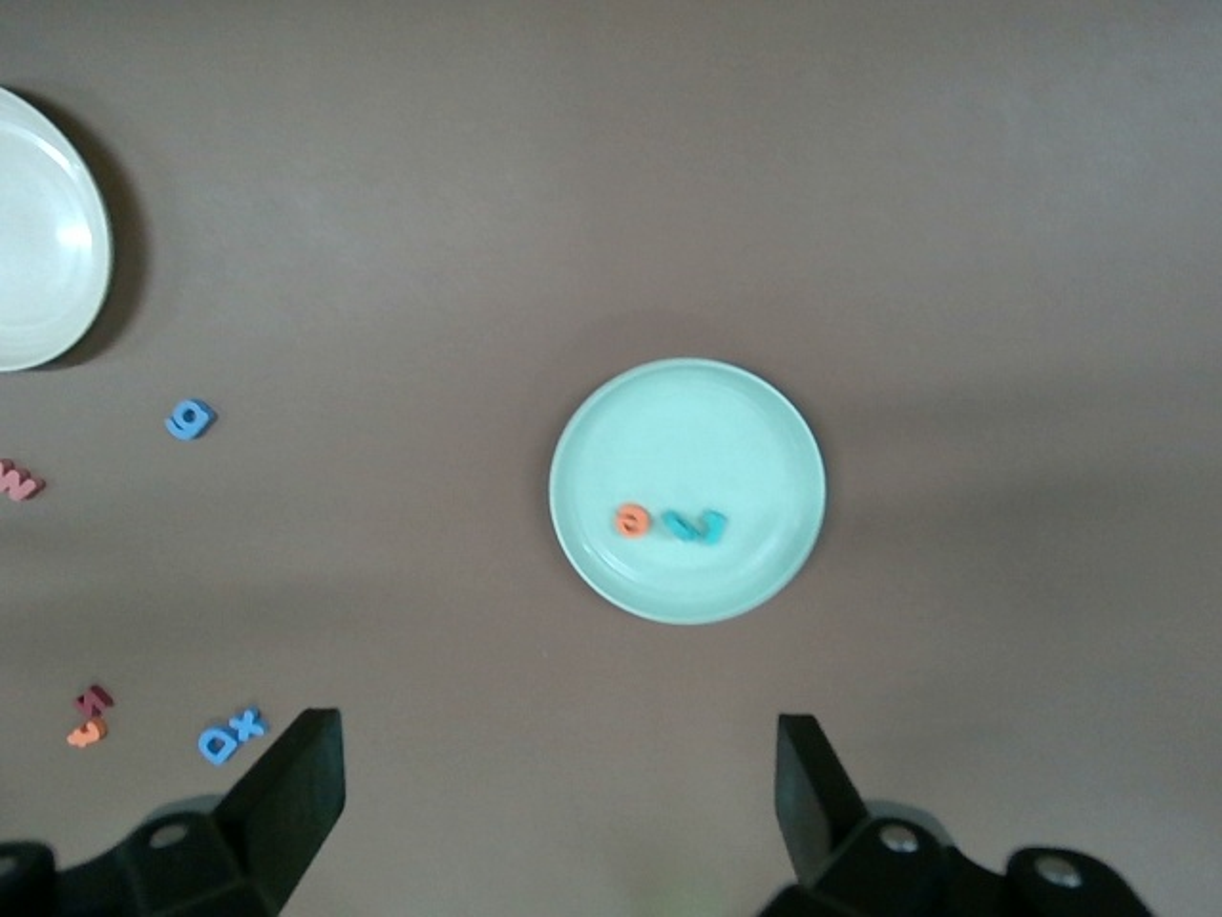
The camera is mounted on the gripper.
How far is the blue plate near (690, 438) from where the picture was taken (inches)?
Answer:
Close to 21.4 in.
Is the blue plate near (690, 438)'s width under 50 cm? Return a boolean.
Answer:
true
